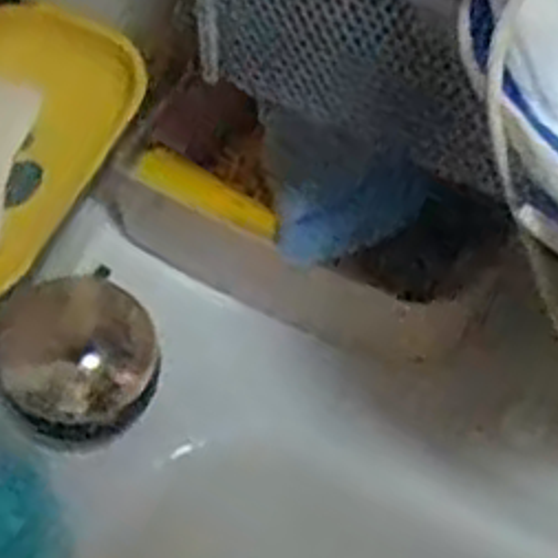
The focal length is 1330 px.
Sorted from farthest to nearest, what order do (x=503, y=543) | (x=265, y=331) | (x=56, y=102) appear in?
(x=265, y=331) > (x=503, y=543) > (x=56, y=102)

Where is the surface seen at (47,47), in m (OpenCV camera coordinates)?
(-0.090, -0.090, 0.524)

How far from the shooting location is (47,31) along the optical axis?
524 mm

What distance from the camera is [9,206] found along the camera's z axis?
51.6 cm

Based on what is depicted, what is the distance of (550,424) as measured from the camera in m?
0.620

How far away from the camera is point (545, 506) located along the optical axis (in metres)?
0.608

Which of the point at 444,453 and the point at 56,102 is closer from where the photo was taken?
the point at 56,102

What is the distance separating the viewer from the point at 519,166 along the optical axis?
0.385 meters

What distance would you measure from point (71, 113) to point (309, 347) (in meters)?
0.194

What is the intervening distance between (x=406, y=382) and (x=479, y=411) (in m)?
0.038

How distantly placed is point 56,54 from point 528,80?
8.42 inches

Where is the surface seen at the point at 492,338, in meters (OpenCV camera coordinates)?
(0.100, 0.028, 0.621)

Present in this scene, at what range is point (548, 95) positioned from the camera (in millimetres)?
384

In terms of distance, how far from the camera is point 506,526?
60.7 centimetres

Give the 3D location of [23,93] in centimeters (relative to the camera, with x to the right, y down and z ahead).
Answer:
(-10.0, -7.2, 52.3)

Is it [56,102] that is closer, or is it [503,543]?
[56,102]

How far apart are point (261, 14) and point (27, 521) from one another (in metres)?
0.222

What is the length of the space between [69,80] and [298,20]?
3.87 inches

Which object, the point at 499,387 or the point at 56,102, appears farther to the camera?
the point at 499,387

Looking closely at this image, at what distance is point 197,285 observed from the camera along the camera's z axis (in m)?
0.676

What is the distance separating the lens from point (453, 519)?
611 mm

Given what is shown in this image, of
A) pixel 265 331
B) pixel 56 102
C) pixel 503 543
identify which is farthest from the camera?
pixel 265 331

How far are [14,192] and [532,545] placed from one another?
28.1cm
